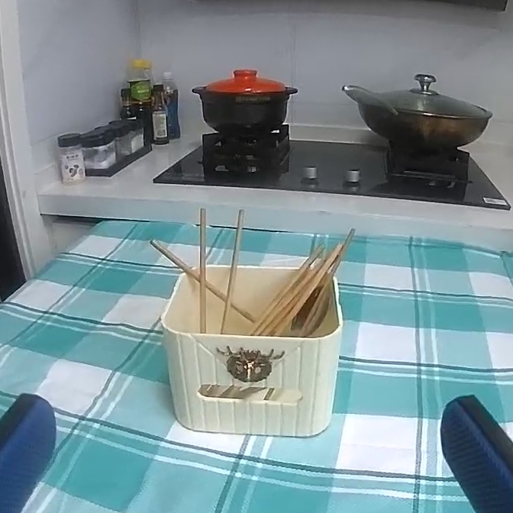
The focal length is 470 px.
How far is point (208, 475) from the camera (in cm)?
39.4
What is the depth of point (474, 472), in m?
0.10
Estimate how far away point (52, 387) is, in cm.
49.7
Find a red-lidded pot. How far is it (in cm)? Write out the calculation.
Position in the image: (243, 103)
Endpoints: (204, 119), (288, 87)
Apparent size = √((288 − 204)² + (119 − 87)²) = 90 px
Actual size ≈ 20.9 cm
Depth = focal length × actual size ÷ apparent size = 470 × 20.9 ÷ 90 = 109.1 cm
